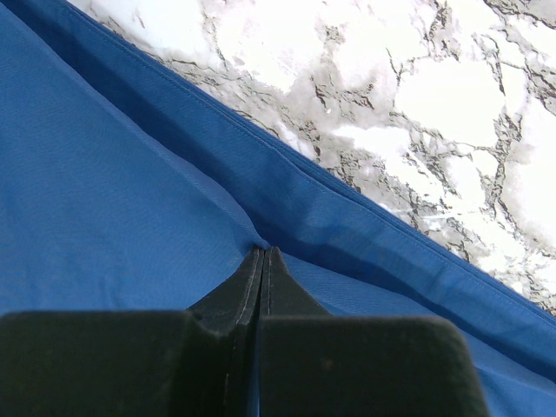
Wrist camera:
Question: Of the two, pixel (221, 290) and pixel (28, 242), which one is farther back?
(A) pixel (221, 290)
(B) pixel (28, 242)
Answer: B

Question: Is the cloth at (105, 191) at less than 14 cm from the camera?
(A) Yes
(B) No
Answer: B

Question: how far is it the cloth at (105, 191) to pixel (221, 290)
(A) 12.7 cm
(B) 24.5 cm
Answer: A

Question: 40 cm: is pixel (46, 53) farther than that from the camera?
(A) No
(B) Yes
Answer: A

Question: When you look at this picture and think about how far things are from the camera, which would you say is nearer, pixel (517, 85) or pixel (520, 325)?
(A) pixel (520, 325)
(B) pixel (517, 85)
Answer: B

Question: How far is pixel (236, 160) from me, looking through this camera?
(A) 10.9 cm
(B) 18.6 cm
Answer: B

